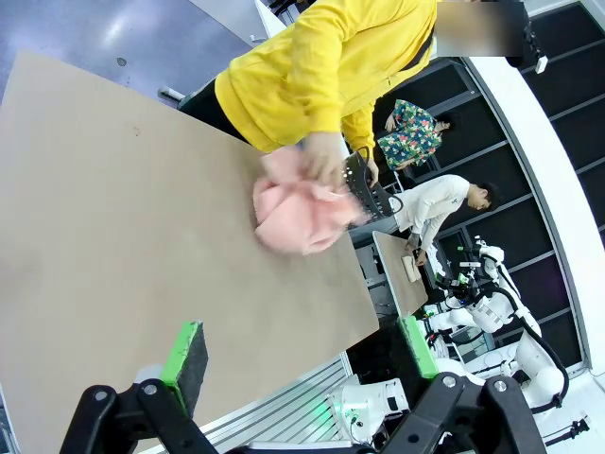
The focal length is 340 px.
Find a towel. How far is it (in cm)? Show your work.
Position in the image: (303, 217)
Endpoints: (264, 155), (327, 247)
Size in pixels = √((327 − 264)² + (247 − 155)²) = 112 px
True size ≈ 26.1 cm
Distance = focal length × true size / size in pixels = 340 × 26.1 / 112 = 79.2 cm
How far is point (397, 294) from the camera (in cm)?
199.8
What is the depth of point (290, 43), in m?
0.753
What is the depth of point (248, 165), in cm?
83.3
